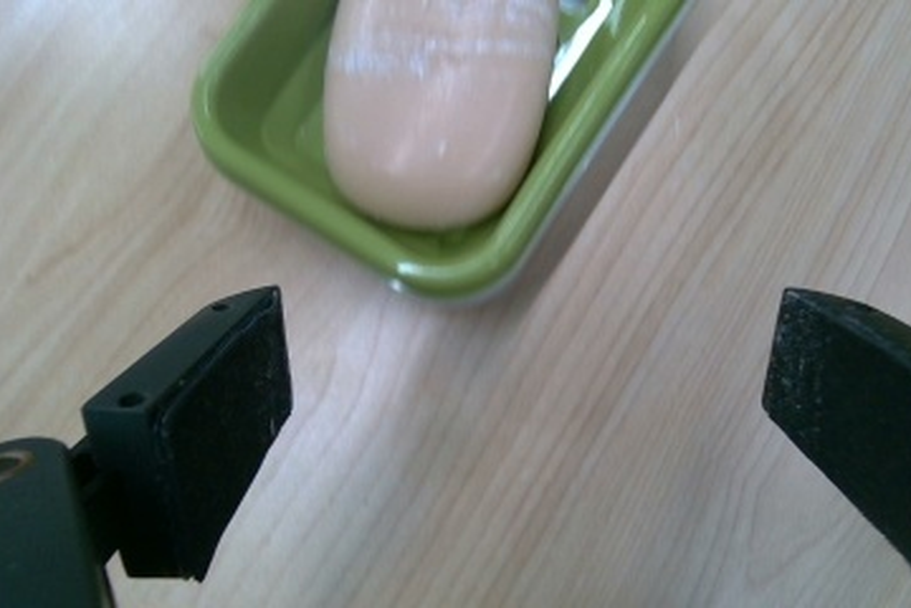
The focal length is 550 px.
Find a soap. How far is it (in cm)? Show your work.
Position in the image: (439, 64)
Opposite edges: (325, 115), (542, 115)
Apparent size = 542 - 325 = 217 px
True size: about 5.4 cm
Distance = focal length * true size / apparent size = 550 * 5.4 / 217 = 13.7 cm
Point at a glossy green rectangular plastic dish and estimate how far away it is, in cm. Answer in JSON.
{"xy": [256, 102], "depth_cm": 15.0}
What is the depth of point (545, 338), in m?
0.156
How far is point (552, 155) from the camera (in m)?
0.132
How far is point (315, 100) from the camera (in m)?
0.160
